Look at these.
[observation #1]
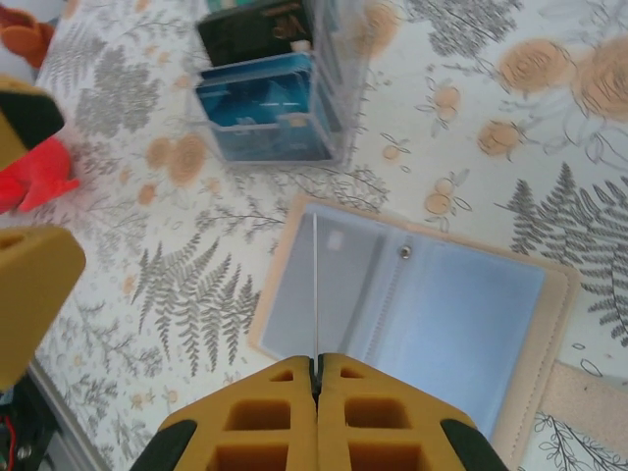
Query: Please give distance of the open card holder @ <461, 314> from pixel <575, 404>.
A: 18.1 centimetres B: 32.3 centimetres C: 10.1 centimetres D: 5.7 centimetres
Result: D
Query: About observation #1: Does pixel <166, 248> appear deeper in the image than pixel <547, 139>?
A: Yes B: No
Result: A
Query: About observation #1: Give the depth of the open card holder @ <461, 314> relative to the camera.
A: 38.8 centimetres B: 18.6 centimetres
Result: B
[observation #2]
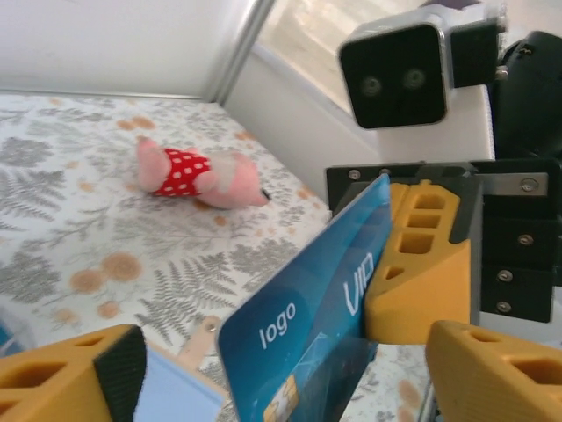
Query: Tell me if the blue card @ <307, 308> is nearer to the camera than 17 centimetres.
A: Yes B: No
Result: A
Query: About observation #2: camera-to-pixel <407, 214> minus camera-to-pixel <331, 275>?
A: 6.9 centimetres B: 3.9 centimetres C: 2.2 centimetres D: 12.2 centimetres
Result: B
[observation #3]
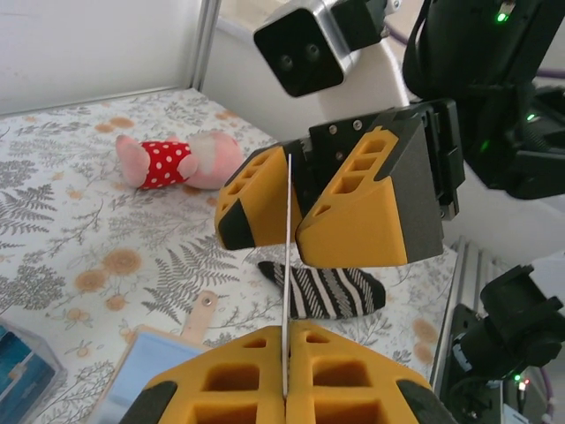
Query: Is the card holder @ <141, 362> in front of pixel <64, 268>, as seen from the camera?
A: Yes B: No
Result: A
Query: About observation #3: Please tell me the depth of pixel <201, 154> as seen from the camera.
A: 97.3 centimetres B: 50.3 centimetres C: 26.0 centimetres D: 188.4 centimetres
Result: B
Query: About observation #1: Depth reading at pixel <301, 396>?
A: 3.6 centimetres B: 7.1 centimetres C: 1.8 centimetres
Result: B
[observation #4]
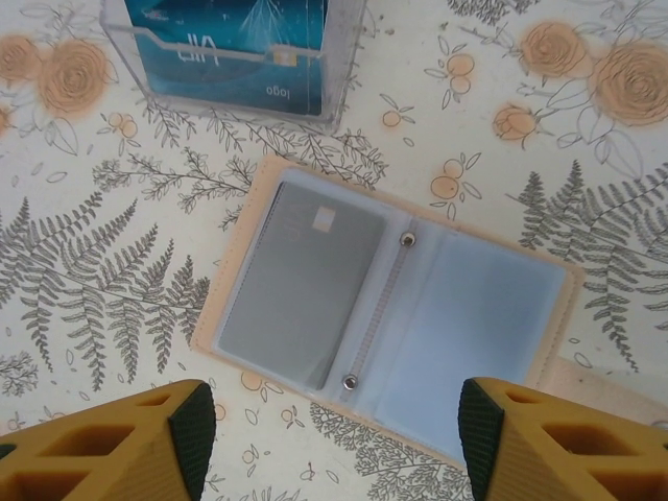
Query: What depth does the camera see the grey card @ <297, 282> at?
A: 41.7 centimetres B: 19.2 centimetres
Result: B
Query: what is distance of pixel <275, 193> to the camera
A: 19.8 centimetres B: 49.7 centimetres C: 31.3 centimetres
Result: A
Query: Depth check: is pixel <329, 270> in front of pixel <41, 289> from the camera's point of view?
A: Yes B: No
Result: A
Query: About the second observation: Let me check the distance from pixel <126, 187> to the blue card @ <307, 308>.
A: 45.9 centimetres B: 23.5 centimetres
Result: A
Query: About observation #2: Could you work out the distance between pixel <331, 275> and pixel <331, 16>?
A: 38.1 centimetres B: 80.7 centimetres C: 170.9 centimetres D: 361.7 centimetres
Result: B
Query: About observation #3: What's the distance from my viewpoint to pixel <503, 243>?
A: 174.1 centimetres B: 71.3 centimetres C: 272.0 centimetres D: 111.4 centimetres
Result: B
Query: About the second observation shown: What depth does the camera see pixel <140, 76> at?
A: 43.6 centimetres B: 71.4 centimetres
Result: B
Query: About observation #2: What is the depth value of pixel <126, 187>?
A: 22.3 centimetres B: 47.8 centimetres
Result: B
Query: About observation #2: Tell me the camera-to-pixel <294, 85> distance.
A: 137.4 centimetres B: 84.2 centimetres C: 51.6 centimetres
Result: B
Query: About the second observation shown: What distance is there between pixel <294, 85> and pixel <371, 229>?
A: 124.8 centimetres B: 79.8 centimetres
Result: B
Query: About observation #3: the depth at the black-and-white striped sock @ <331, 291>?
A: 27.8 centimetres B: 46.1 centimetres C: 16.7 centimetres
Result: B
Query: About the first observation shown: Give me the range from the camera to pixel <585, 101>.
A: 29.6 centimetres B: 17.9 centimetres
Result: B
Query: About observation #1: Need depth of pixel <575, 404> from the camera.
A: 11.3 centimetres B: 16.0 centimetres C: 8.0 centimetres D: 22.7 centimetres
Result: B
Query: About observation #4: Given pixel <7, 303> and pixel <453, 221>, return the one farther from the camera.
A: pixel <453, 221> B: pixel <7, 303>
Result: B
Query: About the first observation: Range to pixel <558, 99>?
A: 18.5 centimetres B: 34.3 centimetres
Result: A
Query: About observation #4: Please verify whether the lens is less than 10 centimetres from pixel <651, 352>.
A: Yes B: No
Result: B
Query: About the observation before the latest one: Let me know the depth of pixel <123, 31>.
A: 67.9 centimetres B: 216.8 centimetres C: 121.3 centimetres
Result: A
